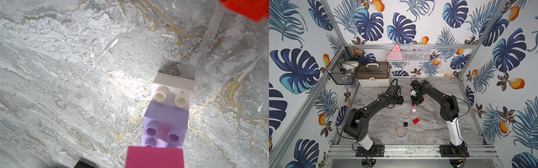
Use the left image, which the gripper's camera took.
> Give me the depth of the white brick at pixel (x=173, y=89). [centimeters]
~12.4 cm
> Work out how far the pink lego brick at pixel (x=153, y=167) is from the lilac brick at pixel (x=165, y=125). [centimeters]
~3.9 cm
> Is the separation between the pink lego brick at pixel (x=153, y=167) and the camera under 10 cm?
yes
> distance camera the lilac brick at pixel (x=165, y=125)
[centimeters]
~11.6 cm
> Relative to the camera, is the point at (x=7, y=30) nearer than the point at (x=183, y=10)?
no
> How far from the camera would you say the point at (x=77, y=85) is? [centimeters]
~17.7 cm
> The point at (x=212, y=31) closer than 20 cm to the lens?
yes
